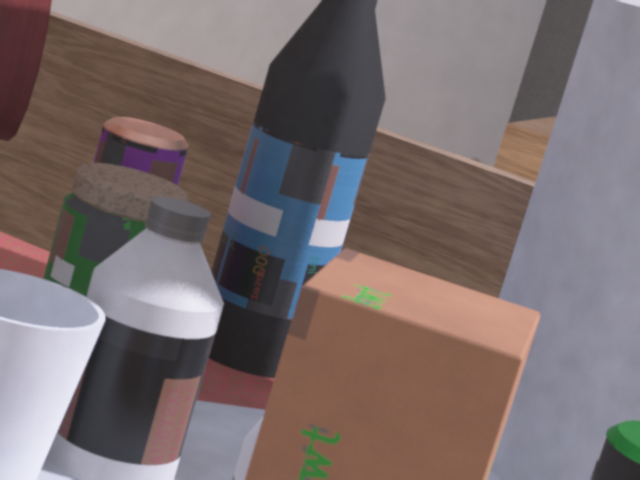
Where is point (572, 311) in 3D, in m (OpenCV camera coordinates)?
(0.142, 0.040, 1.039)

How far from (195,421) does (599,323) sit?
9.03 inches

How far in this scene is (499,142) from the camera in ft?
16.007

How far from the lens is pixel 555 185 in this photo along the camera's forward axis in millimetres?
1077

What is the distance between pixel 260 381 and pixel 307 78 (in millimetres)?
191

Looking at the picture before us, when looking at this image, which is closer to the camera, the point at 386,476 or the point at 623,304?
the point at 386,476

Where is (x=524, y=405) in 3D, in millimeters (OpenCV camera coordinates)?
(118, 96, 1068)

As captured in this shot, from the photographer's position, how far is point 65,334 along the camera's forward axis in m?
0.827

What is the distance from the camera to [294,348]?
581 mm

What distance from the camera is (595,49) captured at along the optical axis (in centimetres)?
106.2

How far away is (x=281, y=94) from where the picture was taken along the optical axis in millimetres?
1129

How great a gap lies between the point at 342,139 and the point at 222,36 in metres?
3.187

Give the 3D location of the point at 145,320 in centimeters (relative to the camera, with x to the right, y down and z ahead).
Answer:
(-8.3, 3.8, 87.6)

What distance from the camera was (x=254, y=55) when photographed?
4.348 meters

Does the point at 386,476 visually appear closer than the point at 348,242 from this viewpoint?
Yes

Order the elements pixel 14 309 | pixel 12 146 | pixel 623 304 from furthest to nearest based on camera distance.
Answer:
pixel 12 146, pixel 623 304, pixel 14 309

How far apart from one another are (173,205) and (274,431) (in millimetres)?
322

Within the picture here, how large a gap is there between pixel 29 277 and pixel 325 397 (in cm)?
34.1

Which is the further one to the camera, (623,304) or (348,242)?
(348,242)

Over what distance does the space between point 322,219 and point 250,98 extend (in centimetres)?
27.0

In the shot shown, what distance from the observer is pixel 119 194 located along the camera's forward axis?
1.018m

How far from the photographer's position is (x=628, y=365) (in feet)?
3.223

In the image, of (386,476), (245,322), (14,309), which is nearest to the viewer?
(386,476)
